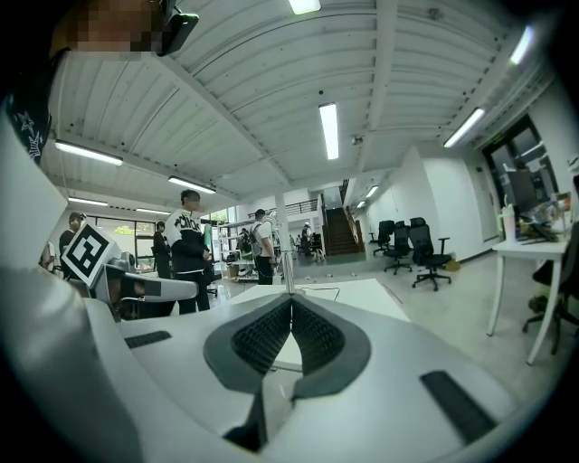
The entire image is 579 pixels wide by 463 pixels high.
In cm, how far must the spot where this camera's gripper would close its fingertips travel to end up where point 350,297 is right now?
58.2

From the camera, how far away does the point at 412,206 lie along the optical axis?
2.803 m

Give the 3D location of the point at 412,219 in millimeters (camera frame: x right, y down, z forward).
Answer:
(2200, -163, 1974)

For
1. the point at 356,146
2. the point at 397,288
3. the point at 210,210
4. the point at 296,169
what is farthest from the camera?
the point at 210,210

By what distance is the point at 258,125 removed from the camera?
1815 mm

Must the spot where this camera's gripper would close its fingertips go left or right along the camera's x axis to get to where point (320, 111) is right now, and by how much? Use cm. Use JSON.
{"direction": "right", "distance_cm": 35.5}

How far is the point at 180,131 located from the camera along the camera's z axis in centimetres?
150.7

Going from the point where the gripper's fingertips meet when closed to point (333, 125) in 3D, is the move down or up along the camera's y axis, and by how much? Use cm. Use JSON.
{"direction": "up", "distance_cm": 142.0}

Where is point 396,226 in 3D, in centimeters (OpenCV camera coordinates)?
(257.5, -4.3, 283.9)

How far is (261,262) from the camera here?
2.037 meters

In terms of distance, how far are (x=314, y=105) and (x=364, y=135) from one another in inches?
44.83

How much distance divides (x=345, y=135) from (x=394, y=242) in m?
2.678

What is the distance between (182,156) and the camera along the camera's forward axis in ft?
6.750

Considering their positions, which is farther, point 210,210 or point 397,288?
point 210,210

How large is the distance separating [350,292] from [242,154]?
2.878 m

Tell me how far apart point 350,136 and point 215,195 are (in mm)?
4125

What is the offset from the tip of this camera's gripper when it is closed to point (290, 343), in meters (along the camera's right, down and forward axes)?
(0.007, 0.282, 0.222)

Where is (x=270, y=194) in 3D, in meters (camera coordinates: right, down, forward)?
(-0.649, -1.039, 4.130)

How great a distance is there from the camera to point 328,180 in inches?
142.51

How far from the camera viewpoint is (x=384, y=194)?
434.9 centimetres

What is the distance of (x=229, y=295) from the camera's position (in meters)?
2.793

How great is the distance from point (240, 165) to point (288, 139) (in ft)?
4.154

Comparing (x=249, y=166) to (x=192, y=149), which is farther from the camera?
(x=249, y=166)

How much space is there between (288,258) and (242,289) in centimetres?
305.9

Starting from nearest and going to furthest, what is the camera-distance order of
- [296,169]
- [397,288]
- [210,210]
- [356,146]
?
1. [397,288]
2. [356,146]
3. [296,169]
4. [210,210]

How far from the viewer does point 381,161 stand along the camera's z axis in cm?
304.5

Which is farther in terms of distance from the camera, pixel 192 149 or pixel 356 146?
pixel 356 146
